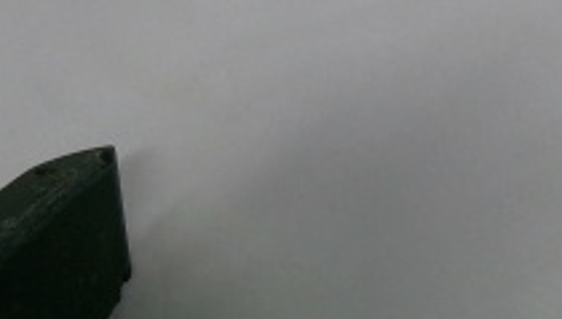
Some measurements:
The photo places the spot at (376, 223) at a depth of 10.1 cm.
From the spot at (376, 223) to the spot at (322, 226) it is 0.9 cm.
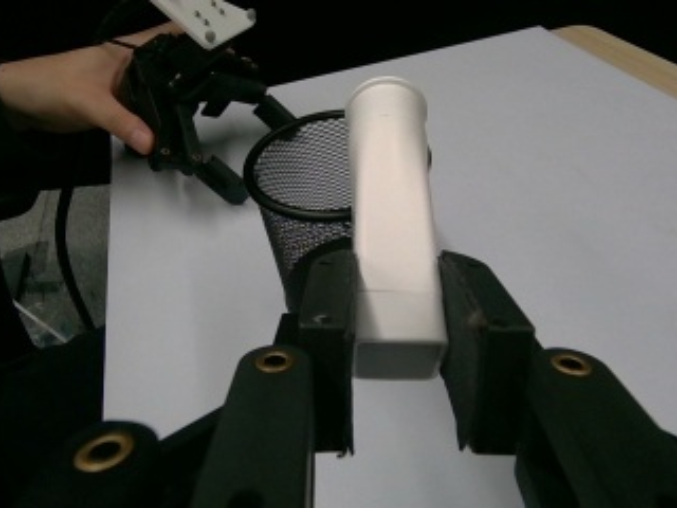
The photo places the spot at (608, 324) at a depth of 25.2 cm.
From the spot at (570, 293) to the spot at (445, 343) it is 21.7 cm.
